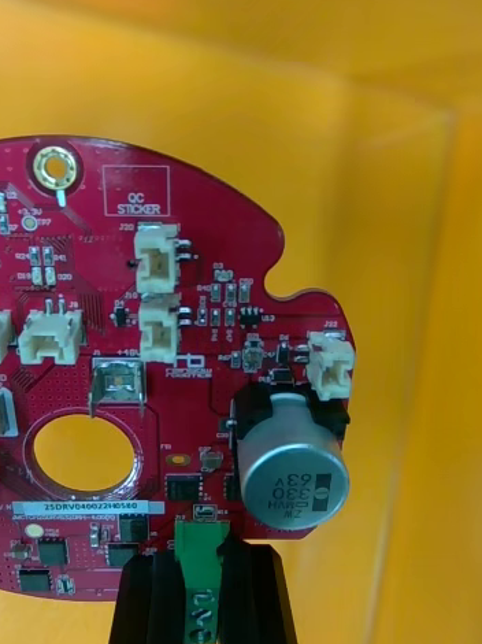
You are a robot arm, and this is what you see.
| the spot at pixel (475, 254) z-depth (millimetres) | 179 |
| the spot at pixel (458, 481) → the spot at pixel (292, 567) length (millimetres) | 63 |
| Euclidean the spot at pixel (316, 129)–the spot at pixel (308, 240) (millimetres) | 36 |
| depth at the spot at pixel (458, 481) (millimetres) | 179 |
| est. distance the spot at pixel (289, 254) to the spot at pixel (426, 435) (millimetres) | 80 |
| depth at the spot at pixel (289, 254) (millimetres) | 177 |
